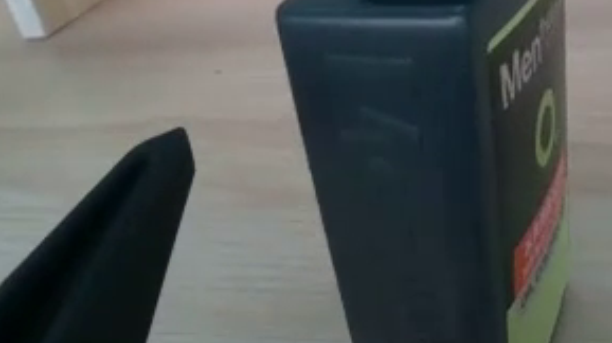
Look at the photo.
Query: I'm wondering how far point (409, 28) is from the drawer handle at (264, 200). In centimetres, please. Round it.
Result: Drawer handle not visible.
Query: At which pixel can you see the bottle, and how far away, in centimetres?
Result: (426, 200), 11 cm
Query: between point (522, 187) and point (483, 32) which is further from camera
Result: Point (522, 187).
